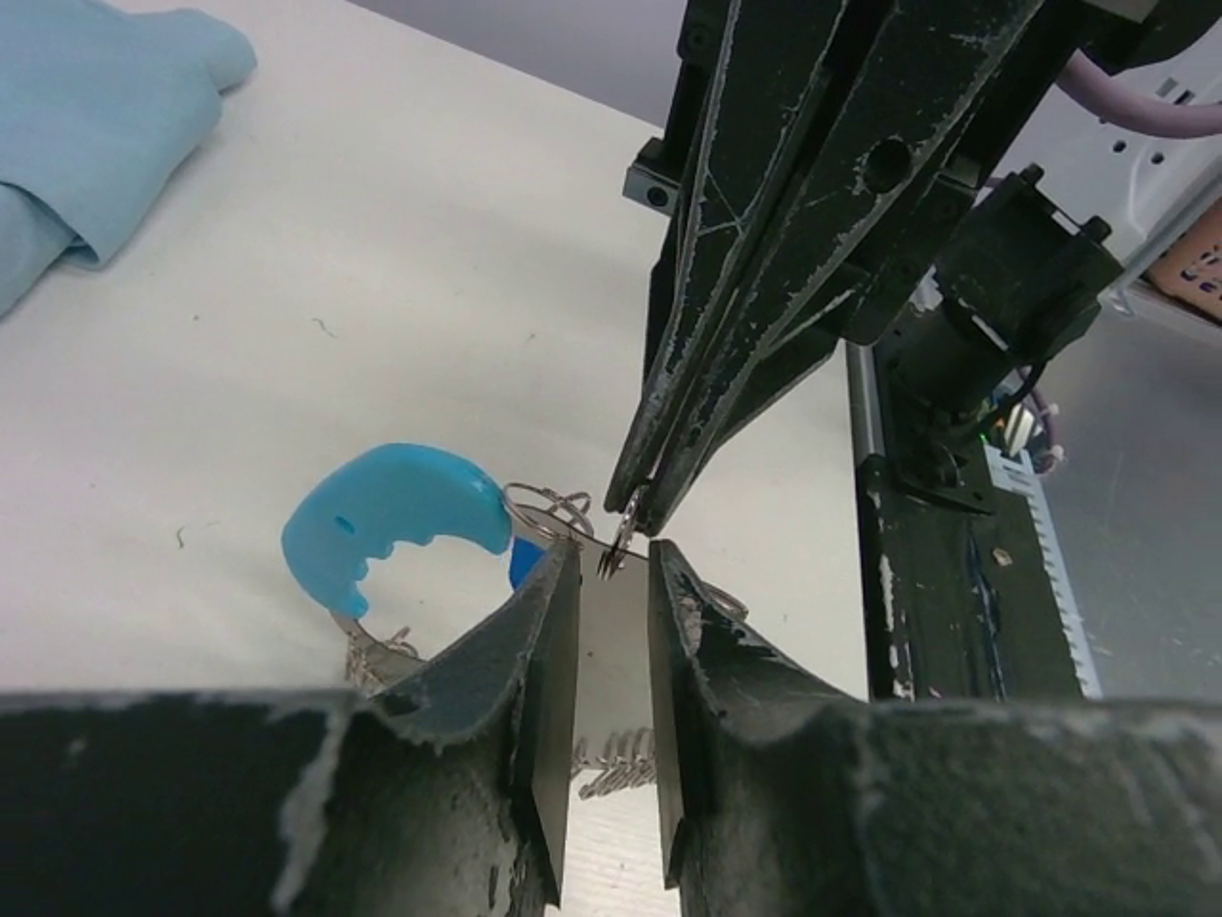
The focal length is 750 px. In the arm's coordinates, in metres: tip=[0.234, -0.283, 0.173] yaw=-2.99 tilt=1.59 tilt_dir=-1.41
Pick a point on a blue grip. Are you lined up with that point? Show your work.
Blue grip: at (405, 491)
Going straight down, the gripper lands at: (495, 793)
Offset right in the picture ≈ -0.043 m
Offset up in the picture ≈ 0.025 m
Picture right, in the arm's axes = (cos(yaw), sin(yaw)) = (cos(-2.99), sin(-2.99)) = (-0.989, -0.151)
Picture up, in the arm's axes = (-sin(yaw), cos(yaw)) = (0.151, -0.989)
Move = offset right · picture right + offset up · picture up = -0.043 · (-0.989, -0.151) + 0.025 · (0.151, -0.989) = (0.046, -0.018) m
Goal = tip + move = (0.234, -0.283) + (0.046, -0.018) = (0.280, -0.301) m
Distance to move = √(0.046² + (-0.018)²) = 0.049 m
Lined up (within 0.02 m)? 0.049 ≥ 0.02, so no
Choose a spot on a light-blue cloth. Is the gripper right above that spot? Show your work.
Light-blue cloth: at (107, 90)
Going straight down, the gripper lands at: (495, 793)
Offset right in the picture ≈ -0.235 m
Offset up in the picture ≈ 0.300 m
Picture right, in the arm's axes = (cos(yaw), sin(yaw)) = (cos(-2.99), sin(-2.99)) = (-0.989, -0.151)
Picture up, in the arm's axes = (-sin(yaw), cos(yaw)) = (0.151, -0.989)
Move = offset right · picture right + offset up · picture up = -0.235 · (-0.989, -0.151) + 0.300 · (0.151, -0.989) = (0.278, -0.261) m
Goal = tip + move = (0.234, -0.283) + (0.278, -0.261) = (0.512, -0.544) m
Distance to move = √(0.278² + (-0.261)²) = 0.381 m
Lined up (within 0.02 m)? 0.381 ≥ 0.02, so no
